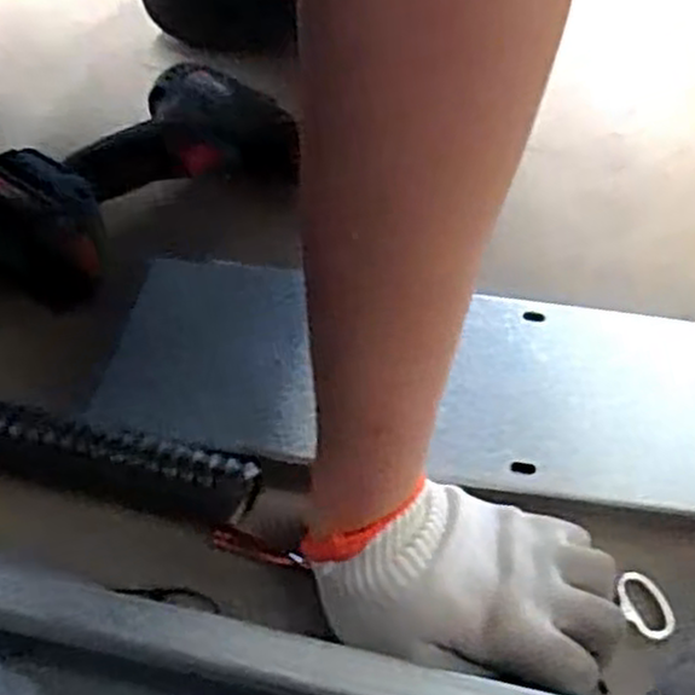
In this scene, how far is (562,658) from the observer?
373mm

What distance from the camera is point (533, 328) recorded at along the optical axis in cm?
52.8

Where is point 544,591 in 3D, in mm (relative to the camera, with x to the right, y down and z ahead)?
(92, 114, 389)

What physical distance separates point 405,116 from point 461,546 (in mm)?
197

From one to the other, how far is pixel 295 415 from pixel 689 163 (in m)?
0.386

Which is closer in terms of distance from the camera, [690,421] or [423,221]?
[423,221]

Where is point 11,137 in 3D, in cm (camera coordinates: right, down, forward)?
(-26.7, -16.7, 73.2)

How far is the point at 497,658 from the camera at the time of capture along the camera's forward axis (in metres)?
0.372

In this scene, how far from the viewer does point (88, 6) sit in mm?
759

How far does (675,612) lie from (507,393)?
151mm

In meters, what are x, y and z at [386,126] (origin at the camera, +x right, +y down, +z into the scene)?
(0.015, -0.081, 0.324)

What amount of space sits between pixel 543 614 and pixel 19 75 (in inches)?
23.85

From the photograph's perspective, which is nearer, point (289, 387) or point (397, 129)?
point (397, 129)

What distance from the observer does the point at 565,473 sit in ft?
1.512

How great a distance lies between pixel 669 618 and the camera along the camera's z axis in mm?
417

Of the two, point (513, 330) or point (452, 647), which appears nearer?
point (452, 647)

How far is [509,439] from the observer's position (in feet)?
1.551

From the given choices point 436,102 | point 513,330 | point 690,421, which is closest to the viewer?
point 436,102

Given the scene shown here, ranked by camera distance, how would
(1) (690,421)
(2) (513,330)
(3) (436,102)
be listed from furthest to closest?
(2) (513,330) > (1) (690,421) > (3) (436,102)

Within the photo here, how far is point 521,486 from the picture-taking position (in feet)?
1.507

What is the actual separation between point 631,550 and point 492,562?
0.098 m

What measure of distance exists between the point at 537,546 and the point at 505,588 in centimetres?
3.4

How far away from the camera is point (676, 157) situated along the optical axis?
66.1 centimetres
